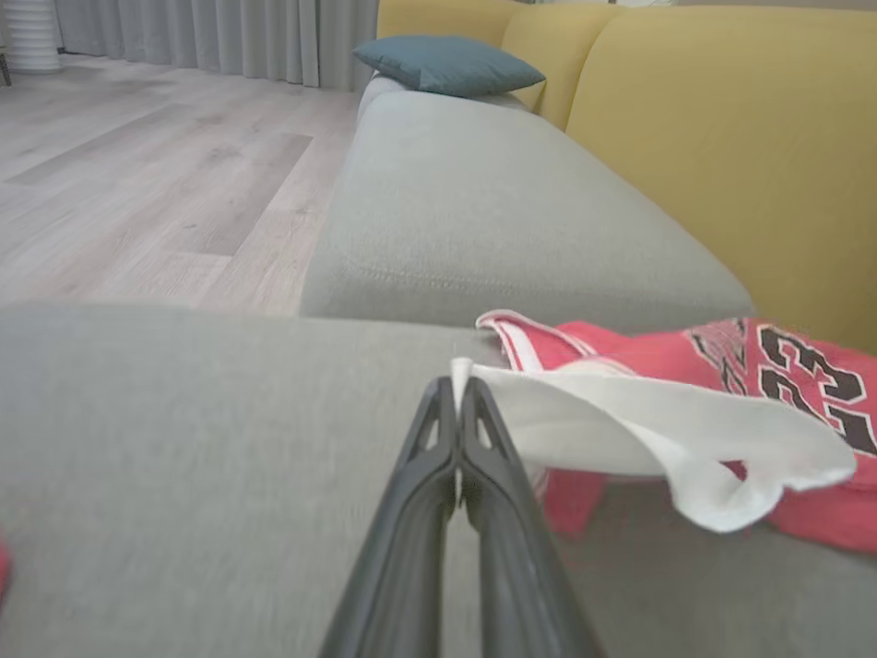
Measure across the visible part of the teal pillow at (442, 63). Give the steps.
True span ≈ 65.6 cm
Edges: (354, 51), (544, 79)
Span in pixels = sqrt((544 - 354)^2 + (79 - 51)^2) = 192 px
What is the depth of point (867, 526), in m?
0.201
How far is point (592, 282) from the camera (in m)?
0.506
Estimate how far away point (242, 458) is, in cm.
20.7
